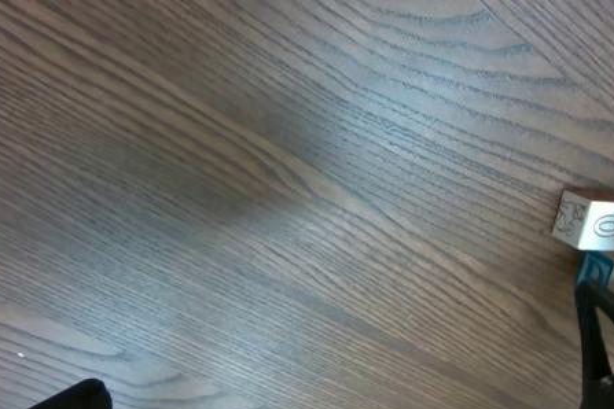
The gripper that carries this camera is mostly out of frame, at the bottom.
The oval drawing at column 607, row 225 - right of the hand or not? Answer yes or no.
Yes
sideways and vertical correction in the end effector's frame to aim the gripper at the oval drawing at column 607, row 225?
Right 16 cm; down 3 cm
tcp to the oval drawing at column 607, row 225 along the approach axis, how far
17 cm
